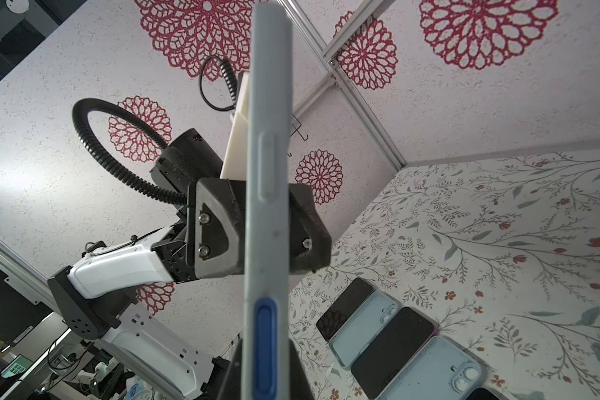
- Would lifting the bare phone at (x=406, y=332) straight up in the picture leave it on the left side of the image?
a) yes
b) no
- b
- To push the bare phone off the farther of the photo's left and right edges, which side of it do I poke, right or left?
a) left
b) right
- b
